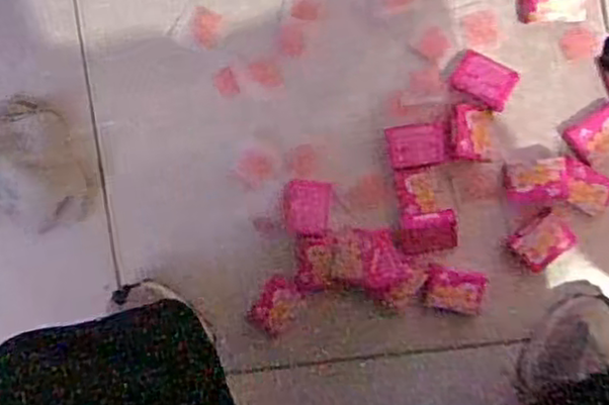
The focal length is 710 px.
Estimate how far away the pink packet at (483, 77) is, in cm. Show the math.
Opposite edges: (450, 64), (512, 95)
True size ≈ 6.4 cm
Size in the image = √((512 − 450)² + (95 − 64)²) = 69 px
Depth = focal length × true size ÷ size in the image = 710 × 6.4 ÷ 69 = 65.9 cm
